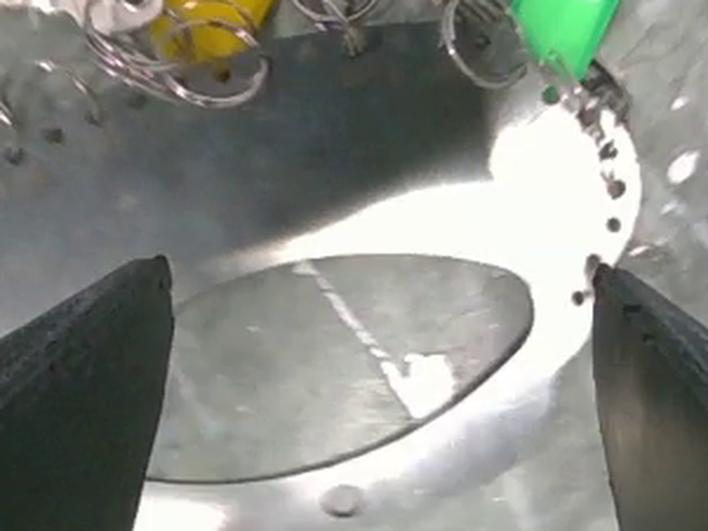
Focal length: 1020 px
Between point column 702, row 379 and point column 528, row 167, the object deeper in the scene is point column 528, row 167.
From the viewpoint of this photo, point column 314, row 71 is 0.227 m away.
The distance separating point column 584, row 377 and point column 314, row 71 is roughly 0.098 m.
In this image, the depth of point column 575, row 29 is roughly 0.223 m.
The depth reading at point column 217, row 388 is 0.246 m.
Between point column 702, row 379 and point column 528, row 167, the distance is 0.140 m.
